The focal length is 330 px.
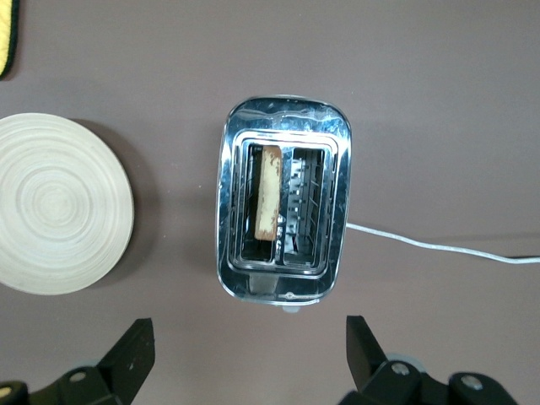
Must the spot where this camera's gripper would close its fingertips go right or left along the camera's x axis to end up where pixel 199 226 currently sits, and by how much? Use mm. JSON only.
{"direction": "left", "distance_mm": 116}

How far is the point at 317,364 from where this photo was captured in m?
0.602

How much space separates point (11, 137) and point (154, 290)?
344 mm

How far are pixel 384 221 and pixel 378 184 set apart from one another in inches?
2.58

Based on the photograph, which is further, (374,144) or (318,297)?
(374,144)

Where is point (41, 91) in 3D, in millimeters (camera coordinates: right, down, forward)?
(-390, -190, 547)

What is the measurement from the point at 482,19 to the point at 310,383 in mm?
689

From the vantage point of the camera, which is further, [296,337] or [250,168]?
[296,337]

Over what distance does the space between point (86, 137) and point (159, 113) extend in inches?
4.70

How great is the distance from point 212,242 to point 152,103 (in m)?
0.257

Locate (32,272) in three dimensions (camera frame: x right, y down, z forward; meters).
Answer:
(-0.413, 0.118, 0.558)

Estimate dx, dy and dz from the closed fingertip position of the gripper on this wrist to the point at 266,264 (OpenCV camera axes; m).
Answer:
(0.004, 0.014, 0.231)

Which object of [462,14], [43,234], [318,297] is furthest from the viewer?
[43,234]

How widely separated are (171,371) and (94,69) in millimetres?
555

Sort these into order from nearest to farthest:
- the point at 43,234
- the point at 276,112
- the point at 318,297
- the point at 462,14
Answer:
1. the point at 276,112
2. the point at 318,297
3. the point at 462,14
4. the point at 43,234

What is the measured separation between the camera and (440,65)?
0.526m

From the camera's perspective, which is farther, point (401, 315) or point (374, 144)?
point (401, 315)

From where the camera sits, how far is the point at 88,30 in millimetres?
531

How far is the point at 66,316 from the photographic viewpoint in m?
0.602

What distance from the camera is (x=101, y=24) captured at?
0.529 m

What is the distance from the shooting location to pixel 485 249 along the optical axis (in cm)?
56.5

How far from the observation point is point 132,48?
0.533 metres

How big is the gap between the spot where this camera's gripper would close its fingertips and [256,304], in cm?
44.2

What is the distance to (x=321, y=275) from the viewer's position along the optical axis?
1.292 feet

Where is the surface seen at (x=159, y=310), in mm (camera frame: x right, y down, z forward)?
(-207, 196, 595)

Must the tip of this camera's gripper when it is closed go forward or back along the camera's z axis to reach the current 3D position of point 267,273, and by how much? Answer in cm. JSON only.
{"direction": "forward", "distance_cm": 23.0}

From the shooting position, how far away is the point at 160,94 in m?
0.542
